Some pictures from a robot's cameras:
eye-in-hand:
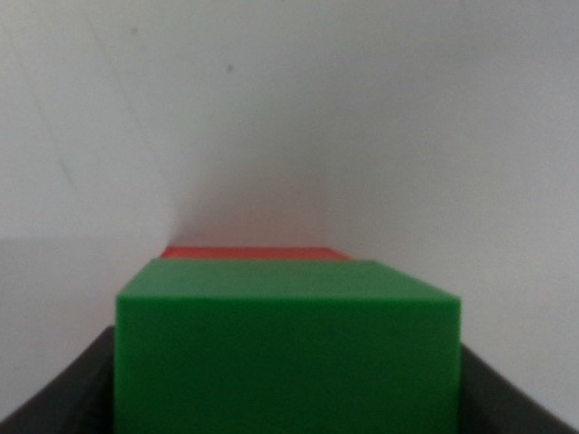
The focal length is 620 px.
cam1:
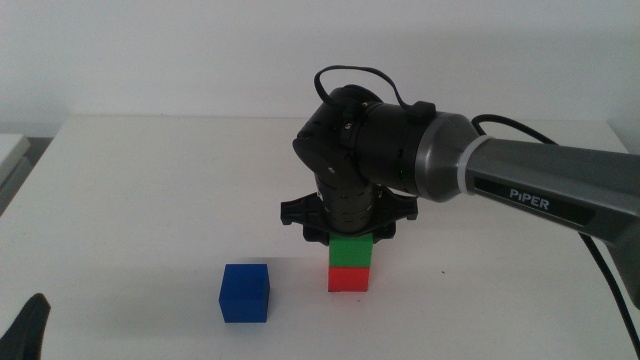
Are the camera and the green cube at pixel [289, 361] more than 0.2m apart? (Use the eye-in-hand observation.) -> no
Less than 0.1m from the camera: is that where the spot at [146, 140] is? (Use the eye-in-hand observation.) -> no
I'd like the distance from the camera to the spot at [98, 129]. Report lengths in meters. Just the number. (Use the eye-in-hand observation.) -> 0.174
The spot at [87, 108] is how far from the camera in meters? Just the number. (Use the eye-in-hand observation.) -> 0.173
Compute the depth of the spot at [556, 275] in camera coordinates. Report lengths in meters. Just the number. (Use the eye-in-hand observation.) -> 0.195
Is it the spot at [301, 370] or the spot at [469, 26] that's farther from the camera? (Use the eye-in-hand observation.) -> spot at [469, 26]
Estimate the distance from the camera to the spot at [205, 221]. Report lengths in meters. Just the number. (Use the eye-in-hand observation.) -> 0.181
